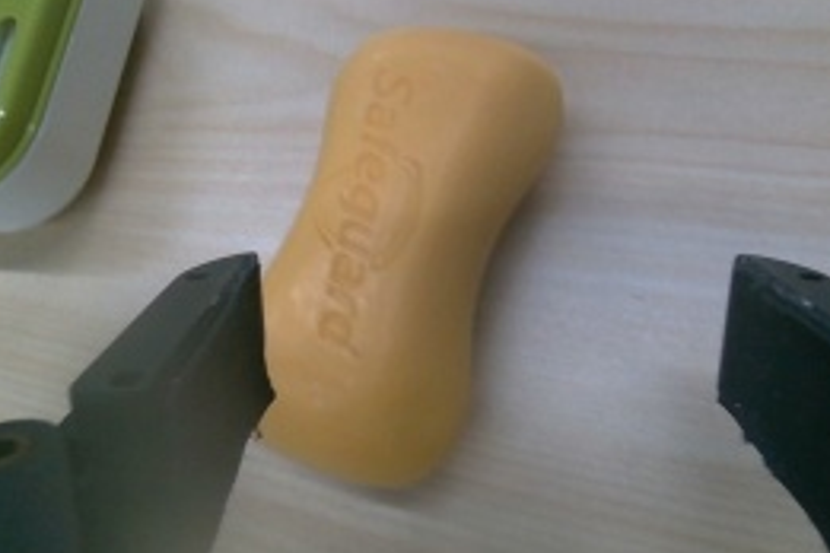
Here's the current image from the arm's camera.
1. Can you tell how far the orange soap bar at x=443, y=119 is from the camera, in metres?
It's about 0.133 m away.
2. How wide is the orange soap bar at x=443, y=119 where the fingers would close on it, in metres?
Approximately 0.037 m.
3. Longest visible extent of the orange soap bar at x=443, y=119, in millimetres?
Approximately 90 mm.
